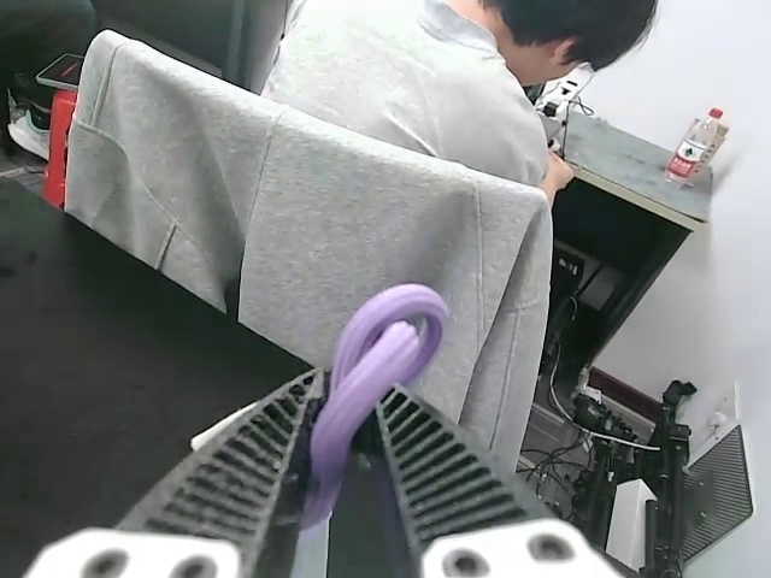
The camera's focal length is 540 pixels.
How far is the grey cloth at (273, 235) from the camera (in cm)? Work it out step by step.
Physical size ≈ 55.7 cm
Edges: (70, 160), (542, 335)
Size in pixels = √((542 - 70)² + (335 - 160)²) = 503 px
Depth = focal length · physical size / size in pixels = 540 · 55.7 / 503 = 59.8 cm
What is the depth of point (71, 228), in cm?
66.3
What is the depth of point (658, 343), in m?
1.82
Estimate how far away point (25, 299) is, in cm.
55.9
